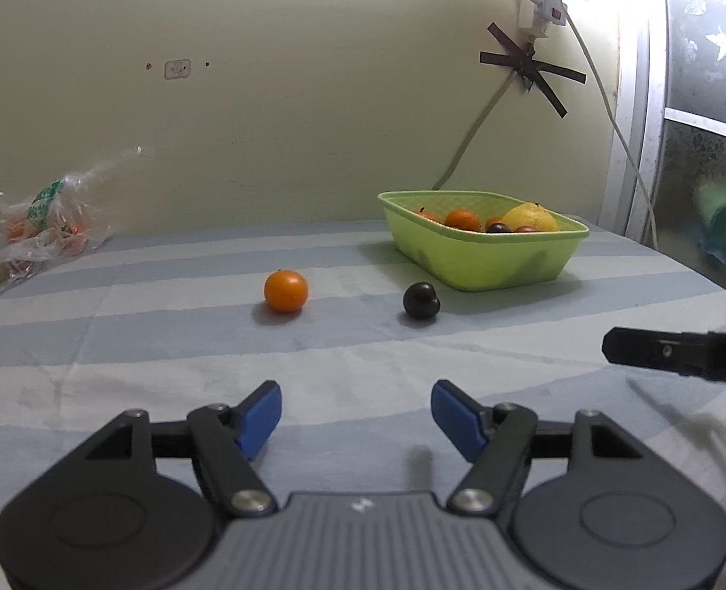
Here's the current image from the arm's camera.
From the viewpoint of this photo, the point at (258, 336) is 23.4 centimetres away.
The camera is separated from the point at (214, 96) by 39.2 centimetres.
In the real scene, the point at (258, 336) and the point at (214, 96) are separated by 33.4 centimetres, point to point.
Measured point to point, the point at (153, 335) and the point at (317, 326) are 11.4 centimetres apart.
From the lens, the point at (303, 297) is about 25.4 centimetres away.
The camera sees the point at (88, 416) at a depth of 15.4 centimetres.
